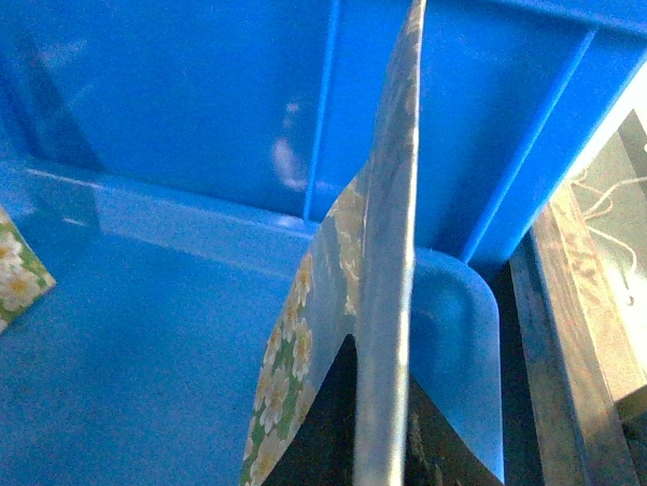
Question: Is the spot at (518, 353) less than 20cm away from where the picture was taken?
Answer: no

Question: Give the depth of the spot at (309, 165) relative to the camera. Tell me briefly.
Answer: I'd say 23.8cm.

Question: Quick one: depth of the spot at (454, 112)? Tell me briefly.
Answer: Around 20.1cm.

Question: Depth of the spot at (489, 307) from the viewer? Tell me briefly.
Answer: About 22.6cm.

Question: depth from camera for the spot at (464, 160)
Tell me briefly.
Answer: 21.6cm from the camera.

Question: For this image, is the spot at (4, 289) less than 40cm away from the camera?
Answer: yes

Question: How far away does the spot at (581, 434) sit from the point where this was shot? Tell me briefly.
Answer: Close to 18.6cm.

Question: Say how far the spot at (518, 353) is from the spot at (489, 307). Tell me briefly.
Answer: roughly 4.4cm

